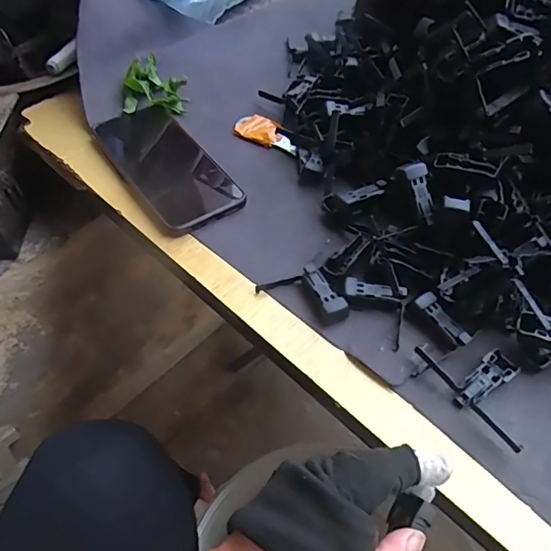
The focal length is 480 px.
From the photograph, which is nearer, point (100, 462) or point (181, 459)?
point (100, 462)

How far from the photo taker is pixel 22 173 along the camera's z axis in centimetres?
51.6

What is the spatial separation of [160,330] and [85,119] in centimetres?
38.4

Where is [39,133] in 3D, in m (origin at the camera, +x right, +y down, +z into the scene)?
(-0.231, -0.138, 0.471)

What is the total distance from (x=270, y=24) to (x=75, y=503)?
0.58 m

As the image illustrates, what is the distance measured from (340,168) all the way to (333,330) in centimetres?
16.0

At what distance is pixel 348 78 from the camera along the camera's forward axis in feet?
1.54

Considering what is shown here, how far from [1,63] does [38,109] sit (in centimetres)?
5.9

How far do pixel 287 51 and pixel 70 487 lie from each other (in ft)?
1.70

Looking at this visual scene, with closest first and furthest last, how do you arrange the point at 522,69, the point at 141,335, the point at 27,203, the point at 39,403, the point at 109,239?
the point at 522,69 → the point at 27,203 → the point at 109,239 → the point at 39,403 → the point at 141,335

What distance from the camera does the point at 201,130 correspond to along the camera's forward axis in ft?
1.60

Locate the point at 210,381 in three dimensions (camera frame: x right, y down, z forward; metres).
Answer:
(-0.115, 0.188, 0.859)

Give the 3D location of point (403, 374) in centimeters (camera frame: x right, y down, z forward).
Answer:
(8.8, 6.7, 33.0)

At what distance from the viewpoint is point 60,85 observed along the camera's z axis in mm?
510

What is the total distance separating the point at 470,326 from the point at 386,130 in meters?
0.18

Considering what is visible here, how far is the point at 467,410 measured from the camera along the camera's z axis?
0.32m

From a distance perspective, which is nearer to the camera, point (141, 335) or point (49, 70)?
point (49, 70)

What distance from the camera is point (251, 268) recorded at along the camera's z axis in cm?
38.9

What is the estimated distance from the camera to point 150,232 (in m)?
0.41

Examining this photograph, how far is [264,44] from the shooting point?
1.956 ft

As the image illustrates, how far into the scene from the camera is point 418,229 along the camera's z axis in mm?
375

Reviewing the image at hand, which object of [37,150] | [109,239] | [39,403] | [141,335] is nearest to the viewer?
[37,150]

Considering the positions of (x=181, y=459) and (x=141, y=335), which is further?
(x=181, y=459)
